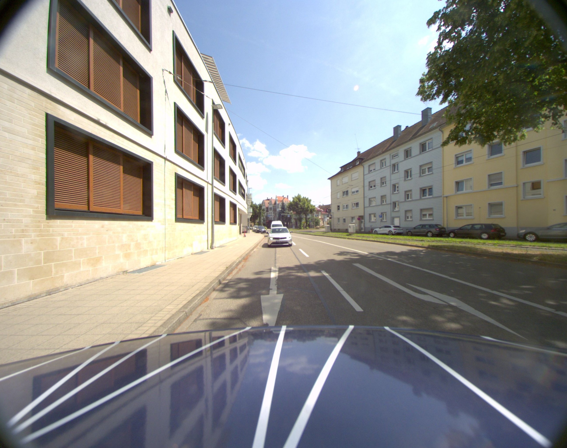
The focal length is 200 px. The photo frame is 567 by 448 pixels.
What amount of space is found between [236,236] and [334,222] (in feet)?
112

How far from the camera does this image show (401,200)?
30580 mm

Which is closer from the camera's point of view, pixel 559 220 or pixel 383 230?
pixel 559 220

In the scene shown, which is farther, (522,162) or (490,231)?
(522,162)

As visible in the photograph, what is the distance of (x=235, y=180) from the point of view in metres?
20.1

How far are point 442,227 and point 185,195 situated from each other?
2488 centimetres

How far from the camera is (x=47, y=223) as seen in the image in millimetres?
4013

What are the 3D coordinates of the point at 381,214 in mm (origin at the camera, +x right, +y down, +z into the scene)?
(15533, -1866, 31885)

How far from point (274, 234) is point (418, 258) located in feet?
29.6

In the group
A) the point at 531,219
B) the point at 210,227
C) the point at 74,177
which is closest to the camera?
the point at 74,177

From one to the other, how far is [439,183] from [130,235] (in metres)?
31.4

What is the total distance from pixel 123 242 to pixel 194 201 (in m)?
5.20

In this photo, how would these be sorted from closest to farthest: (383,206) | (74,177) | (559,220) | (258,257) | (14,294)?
(14,294) → (74,177) → (258,257) → (559,220) → (383,206)

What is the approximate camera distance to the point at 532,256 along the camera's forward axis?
24.9ft

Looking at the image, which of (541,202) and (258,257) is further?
(541,202)

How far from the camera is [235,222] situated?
791 inches

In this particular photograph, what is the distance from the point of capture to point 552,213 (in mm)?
16539

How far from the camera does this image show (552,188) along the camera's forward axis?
16.5m

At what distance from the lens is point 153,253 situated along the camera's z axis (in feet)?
23.3

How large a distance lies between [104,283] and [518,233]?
24860mm

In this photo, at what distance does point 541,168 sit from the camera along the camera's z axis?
17.2m

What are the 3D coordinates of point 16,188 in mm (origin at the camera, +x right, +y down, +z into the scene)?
(-4857, -680, 3612)

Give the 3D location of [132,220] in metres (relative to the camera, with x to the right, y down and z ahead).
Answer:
(-5.03, -0.19, 6.57)
